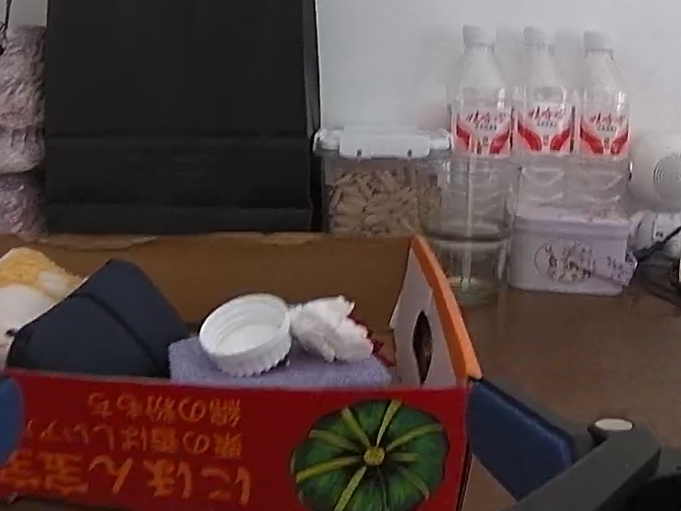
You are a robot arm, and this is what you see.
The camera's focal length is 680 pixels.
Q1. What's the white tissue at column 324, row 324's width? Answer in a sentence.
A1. I'd say 1.3 in.

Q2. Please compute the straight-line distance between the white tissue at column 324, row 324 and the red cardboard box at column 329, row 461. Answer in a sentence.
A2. They're about 2.8 in apart.

